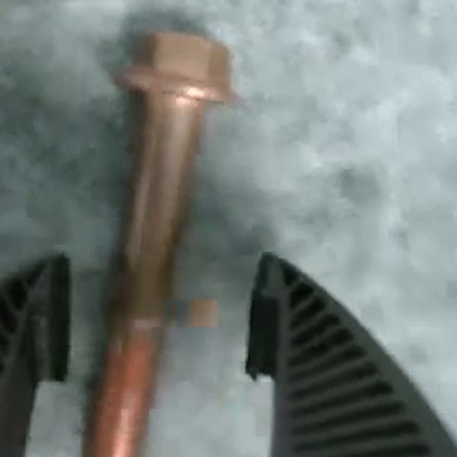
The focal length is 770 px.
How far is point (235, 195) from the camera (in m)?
0.125
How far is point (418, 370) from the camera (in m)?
0.122
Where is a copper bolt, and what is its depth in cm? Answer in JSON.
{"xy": [160, 223], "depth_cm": 11.9}
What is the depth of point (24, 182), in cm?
12.8
